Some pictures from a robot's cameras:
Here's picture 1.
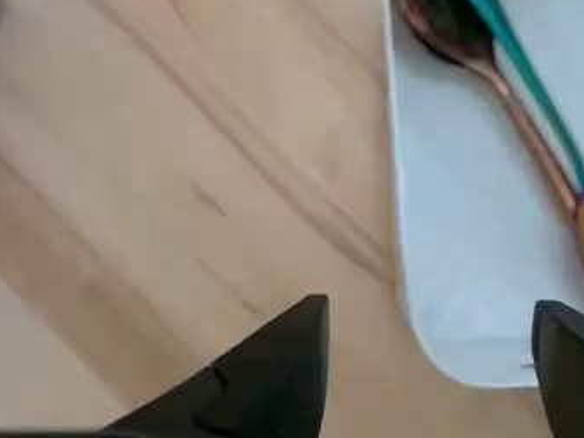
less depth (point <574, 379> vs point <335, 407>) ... point <574, 379>
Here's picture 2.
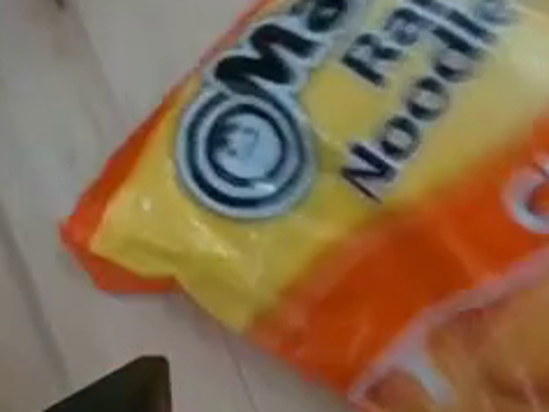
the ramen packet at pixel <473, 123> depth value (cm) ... 12
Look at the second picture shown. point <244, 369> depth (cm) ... 14
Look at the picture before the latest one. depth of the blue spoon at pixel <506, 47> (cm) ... 24
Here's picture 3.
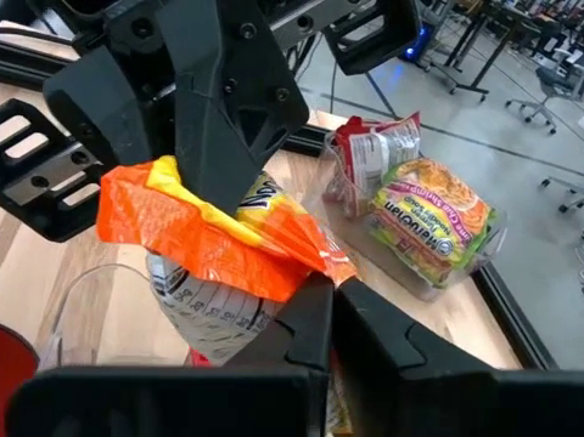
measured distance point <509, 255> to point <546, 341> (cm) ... 63
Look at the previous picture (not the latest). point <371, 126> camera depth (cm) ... 12
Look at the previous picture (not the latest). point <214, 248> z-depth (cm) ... 13
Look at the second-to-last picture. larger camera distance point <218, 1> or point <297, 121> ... point <218, 1>
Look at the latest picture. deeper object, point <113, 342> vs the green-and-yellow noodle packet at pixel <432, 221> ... green-and-yellow noodle packet at pixel <432, 221>
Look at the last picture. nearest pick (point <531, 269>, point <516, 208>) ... point <531, 269>
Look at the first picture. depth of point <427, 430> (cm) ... 24
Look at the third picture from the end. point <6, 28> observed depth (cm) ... 28
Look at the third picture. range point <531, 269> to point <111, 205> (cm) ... 284
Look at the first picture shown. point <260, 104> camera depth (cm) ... 27
